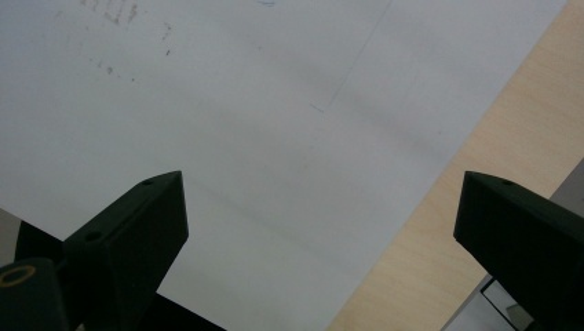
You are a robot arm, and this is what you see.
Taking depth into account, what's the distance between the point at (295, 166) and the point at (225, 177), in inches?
2.9
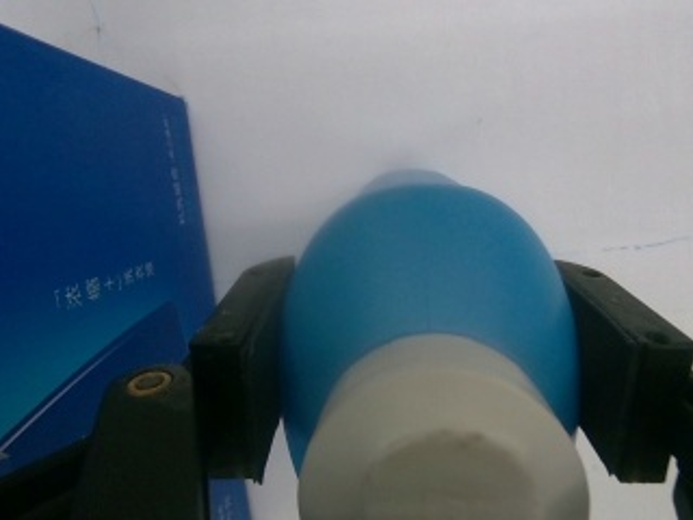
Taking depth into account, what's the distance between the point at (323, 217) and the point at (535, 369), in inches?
6.0
